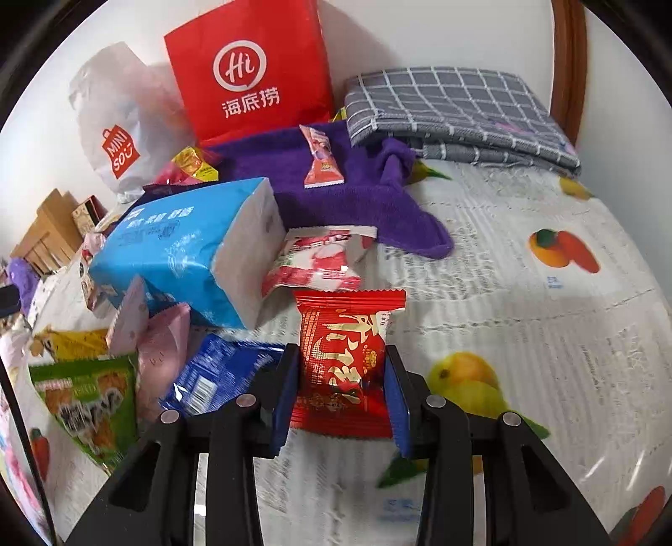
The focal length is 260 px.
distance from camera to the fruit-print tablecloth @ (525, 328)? 12.2 cm
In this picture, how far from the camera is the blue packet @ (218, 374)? 11.3 cm
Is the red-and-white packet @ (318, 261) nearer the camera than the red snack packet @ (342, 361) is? no
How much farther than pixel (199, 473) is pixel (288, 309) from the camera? 6.5 cm
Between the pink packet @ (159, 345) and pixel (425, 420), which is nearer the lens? pixel (425, 420)
